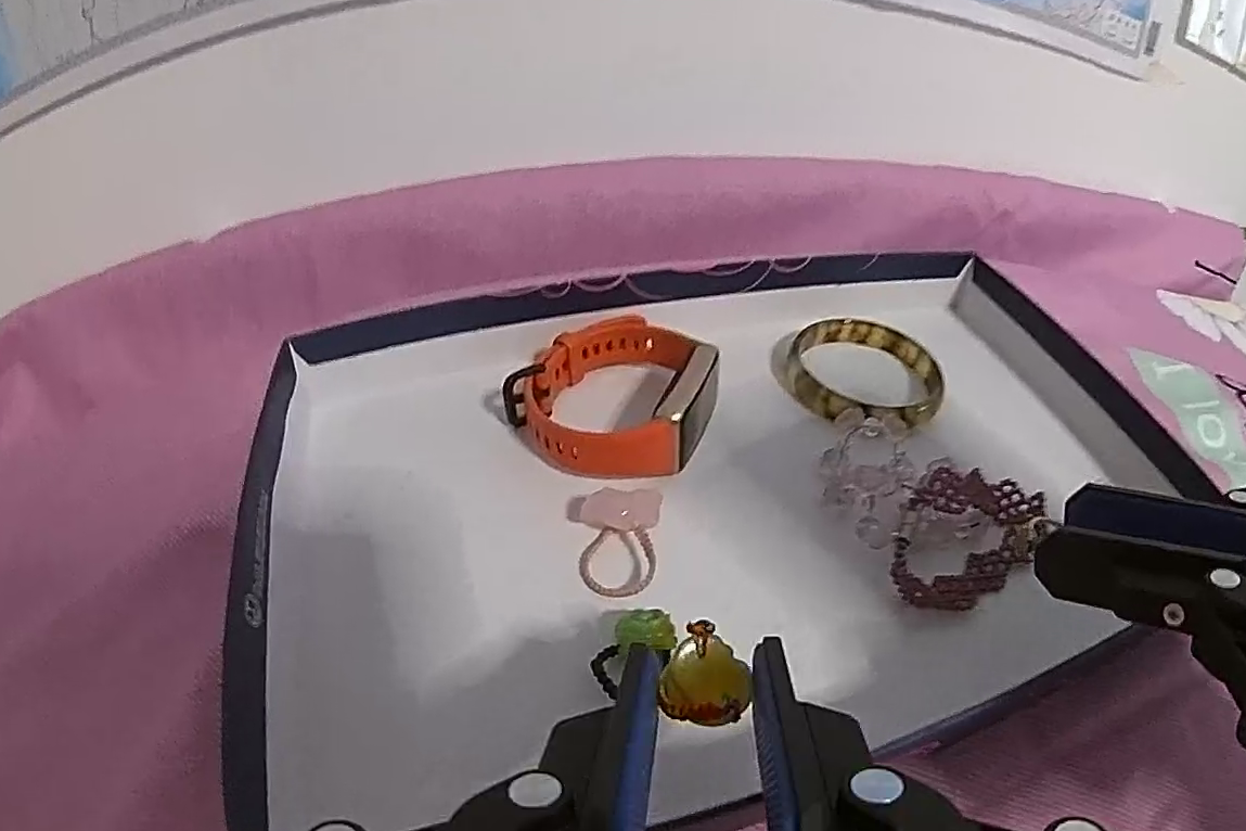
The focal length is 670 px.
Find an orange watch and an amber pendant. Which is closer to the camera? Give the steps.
Orange watch: at (655, 449), depth ~ 19.7 cm
Amber pendant: at (704, 684), depth ~ 12.6 cm
Compare the depths: 12.6 < 19.7
Closer to the camera: amber pendant
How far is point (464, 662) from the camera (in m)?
0.16
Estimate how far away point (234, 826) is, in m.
0.09
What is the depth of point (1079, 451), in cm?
23.9
